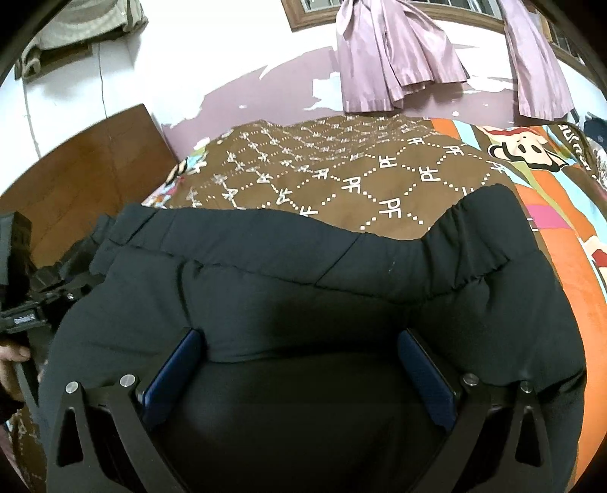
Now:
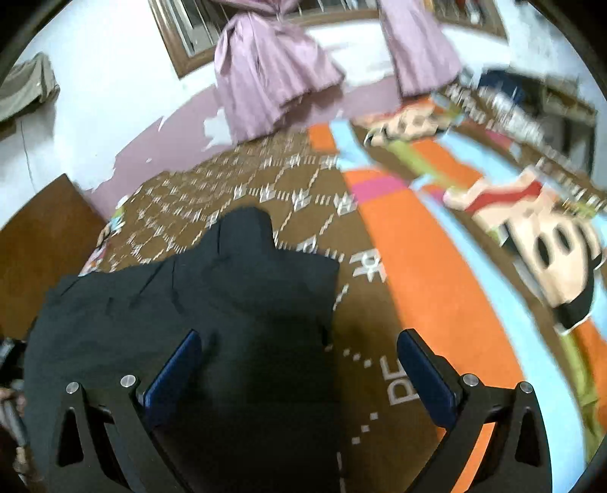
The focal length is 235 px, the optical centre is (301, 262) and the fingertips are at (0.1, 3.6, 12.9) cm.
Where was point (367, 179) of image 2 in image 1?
[543, 202]
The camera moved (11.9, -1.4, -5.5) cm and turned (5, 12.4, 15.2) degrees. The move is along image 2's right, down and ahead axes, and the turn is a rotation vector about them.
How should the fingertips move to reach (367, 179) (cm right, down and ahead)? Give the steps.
Same point in image 1: (543, 202)
Lens distortion: too large to triangulate
Depth by eye ≈ 25.7 cm
Right of the camera ≈ 7.8 cm
Down from the camera ≈ -9.8 cm
Offset = (right, down, depth) − fingertips = (7.8, -9.8, 25.7) − (0.1, 3.6, 12.9) = (7.7, -13.4, 12.8) cm
Between the fingers? no
